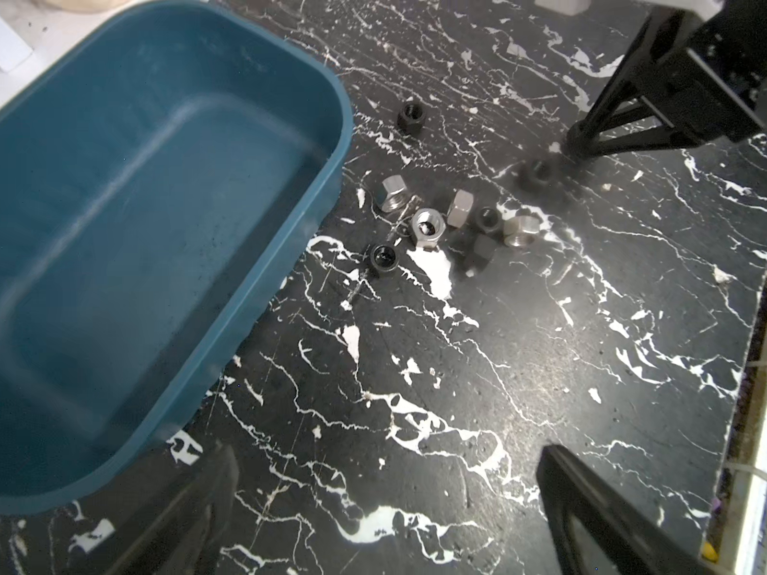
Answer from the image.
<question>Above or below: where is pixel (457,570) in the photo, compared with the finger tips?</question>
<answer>below</answer>
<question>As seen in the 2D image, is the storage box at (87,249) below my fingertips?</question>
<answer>no</answer>
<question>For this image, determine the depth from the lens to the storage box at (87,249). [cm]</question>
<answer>approx. 21.4 centimetres</answer>
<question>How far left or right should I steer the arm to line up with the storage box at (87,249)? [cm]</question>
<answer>left: 20.1 centimetres</answer>
